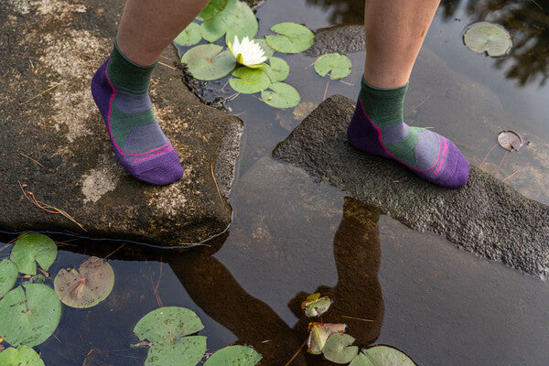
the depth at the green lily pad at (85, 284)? The depth is 80.4 centimetres.
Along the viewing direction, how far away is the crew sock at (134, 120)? 83.0 centimetres.
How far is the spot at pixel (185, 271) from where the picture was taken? 83.1 centimetres, roughly.
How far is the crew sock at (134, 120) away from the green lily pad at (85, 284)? About 25.8 centimetres, straight-line.
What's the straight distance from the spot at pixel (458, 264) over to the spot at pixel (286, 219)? 28.2 centimetres
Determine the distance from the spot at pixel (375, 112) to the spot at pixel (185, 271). They're about 38.6 centimetres apart.
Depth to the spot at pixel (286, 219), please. Approximately 88.6 centimetres.
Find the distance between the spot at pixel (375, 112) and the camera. I'd estimate 84.0 centimetres.
